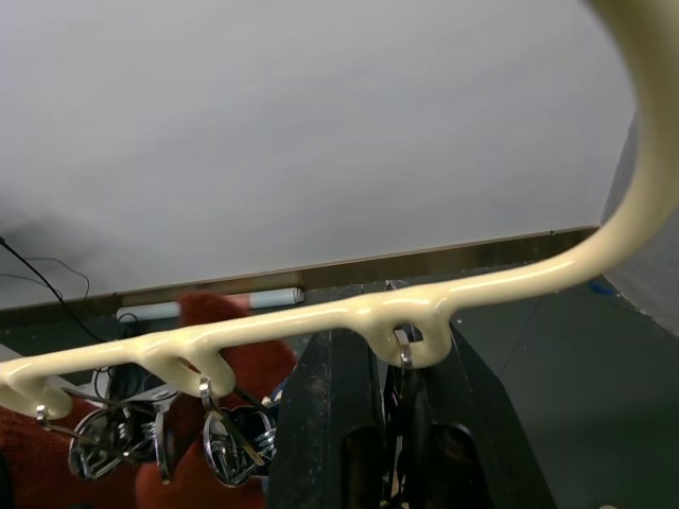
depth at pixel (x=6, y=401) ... 0.085 m
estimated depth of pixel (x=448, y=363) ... 0.072 m
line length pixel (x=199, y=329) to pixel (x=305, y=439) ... 0.026 m
